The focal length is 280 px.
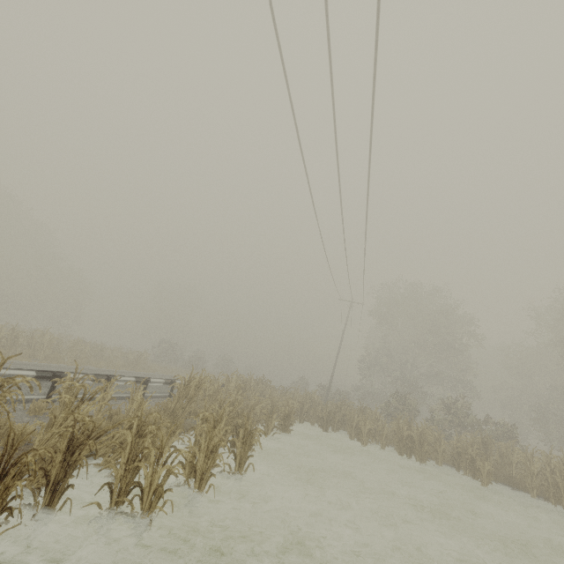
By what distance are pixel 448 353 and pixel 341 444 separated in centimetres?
1926

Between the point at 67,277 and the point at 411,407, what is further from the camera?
the point at 67,277

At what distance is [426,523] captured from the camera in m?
8.06

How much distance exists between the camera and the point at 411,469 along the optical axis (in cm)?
1304

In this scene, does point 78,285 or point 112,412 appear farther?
point 78,285

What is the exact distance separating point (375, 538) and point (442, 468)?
9.79m

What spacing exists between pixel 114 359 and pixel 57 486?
77.7 feet

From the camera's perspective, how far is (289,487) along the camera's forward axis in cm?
842

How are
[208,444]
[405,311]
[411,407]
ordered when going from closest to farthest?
1. [208,444]
2. [411,407]
3. [405,311]

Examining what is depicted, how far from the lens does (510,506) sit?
10602mm

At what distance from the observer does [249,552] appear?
5.07 m

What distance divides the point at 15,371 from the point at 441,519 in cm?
1301

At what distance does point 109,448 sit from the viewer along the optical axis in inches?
242

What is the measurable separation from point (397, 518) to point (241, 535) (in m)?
5.08

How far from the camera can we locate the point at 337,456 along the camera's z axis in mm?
13109

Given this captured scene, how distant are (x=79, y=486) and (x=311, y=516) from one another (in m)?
5.19

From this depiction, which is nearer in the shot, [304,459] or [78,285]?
[304,459]

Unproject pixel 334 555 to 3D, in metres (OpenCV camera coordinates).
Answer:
(1.03, 5.37, 5.54)

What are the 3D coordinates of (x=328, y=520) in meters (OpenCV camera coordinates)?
(1.14, 5.86, 6.93)

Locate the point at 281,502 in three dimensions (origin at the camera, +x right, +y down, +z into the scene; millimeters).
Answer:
(-11, 5727, 7316)

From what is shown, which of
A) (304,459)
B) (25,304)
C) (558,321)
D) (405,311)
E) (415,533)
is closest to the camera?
(415,533)
